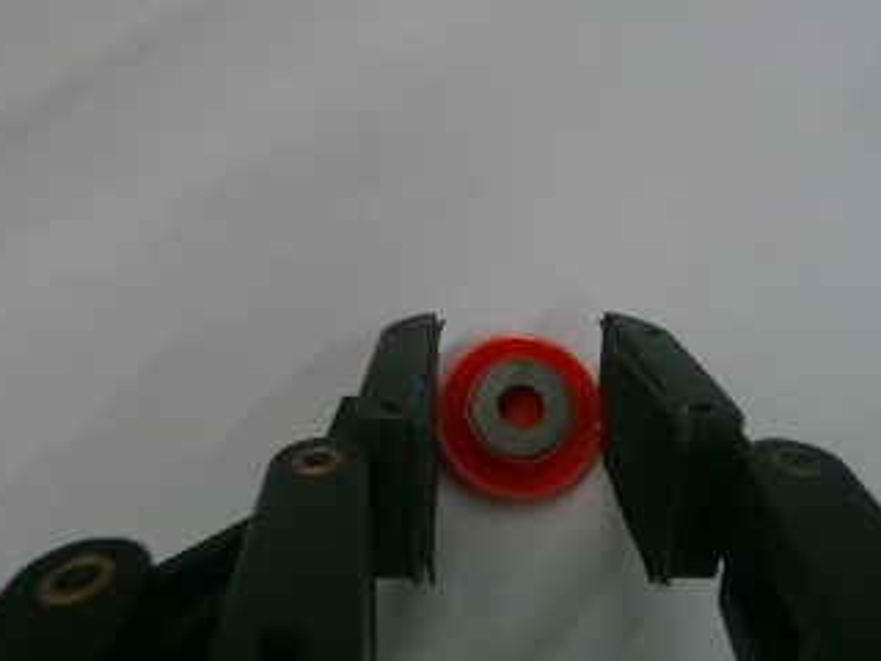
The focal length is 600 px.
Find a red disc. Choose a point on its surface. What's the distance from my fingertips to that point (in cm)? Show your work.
Where the fingertips would meet: pixel (508, 370), depth ≈ 11.4 cm
Red disc: pixel (510, 477), depth ≈ 9.2 cm
Ahead = object depth - fingertip depth = 9.2 - 11.4 = -2.2 cm
Right of the fingertips ≈ -0.1 cm
Down from the fingertips ≈ 1.5 cm
Distance = √(ahead² + right² + down²) = √((-2.2)² + (-0.1)² + 1.5²) = 2.7 cm
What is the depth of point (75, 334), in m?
0.117
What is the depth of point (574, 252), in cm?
12.7
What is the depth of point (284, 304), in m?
0.121
